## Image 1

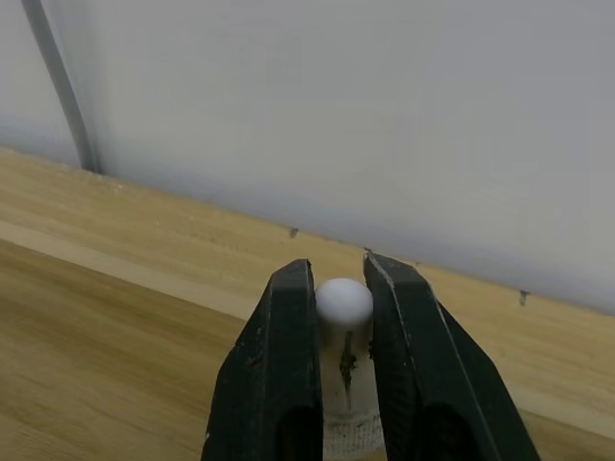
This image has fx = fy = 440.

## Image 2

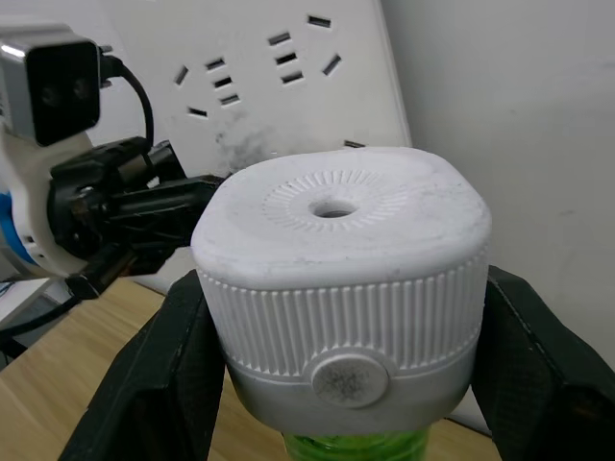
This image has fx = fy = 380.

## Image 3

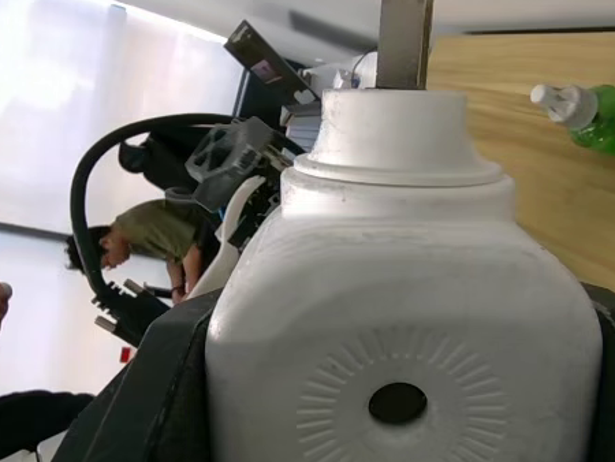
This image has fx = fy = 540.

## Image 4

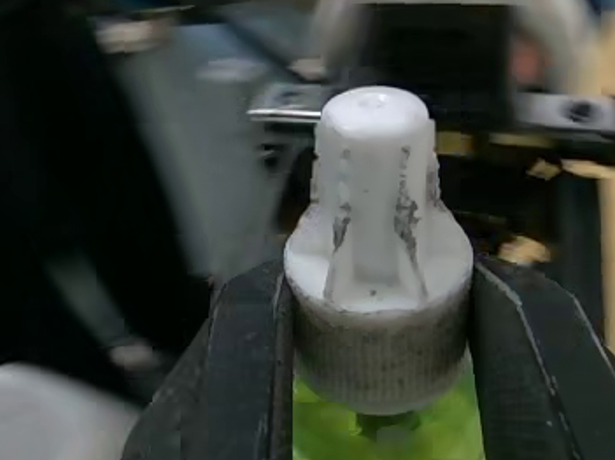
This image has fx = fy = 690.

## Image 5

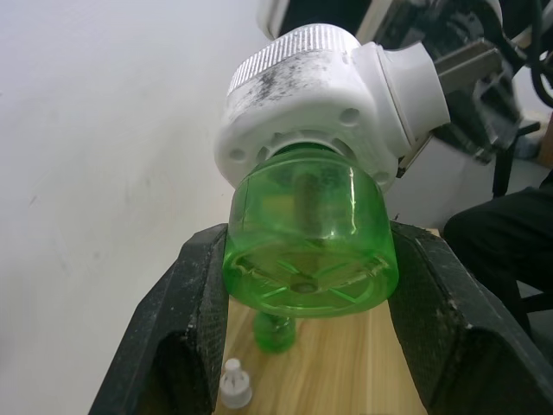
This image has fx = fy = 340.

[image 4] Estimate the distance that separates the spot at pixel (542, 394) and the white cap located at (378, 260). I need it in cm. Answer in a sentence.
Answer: The actual distance between the spot at pixel (542, 394) and the white cap located at (378, 260) is close to 2.6 centimetres.
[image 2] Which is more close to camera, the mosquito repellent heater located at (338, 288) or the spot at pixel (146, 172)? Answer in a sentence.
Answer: Looking at the mosquito repellent heater located at (338, 288) and the spot at pixel (146, 172), the camera sits closer to the mosquito repellent heater located at (338, 288).
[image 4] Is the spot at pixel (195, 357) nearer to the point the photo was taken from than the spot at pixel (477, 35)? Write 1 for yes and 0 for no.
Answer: 1
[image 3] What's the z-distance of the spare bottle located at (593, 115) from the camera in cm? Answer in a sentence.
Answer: The range from the camera to the spare bottle located at (593, 115) is 34.2 centimetres.
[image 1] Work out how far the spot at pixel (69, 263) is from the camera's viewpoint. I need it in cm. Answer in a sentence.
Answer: In camera coordinates, the spot at pixel (69, 263) has a depth of 21.0 centimetres.
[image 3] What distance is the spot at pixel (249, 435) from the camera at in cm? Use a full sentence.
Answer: The distance between the camera and the spot at pixel (249, 435) comes out to 7.5 centimetres.
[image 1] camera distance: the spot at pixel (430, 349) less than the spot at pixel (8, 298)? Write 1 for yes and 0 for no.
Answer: 1
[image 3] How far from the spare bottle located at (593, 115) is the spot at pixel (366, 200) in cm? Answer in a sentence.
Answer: The distance of the spot at pixel (366, 200) from the spare bottle located at (593, 115) is about 33.1 centimetres.
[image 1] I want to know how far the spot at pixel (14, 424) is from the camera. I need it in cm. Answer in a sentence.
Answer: The range from the camera to the spot at pixel (14, 424) is 15.2 centimetres.
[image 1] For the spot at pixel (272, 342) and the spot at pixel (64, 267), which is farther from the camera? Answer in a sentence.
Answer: Ranking the spot at pixel (272, 342) and the spot at pixel (64, 267) by depth, the farther comes out as the spot at pixel (64, 267).
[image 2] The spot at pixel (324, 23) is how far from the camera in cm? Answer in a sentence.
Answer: Along the camera's viewing axis, the spot at pixel (324, 23) is 12.2 centimetres out.
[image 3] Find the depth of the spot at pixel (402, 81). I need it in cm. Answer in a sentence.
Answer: Looking through the camera, the spot at pixel (402, 81) is about 8.4 centimetres away.
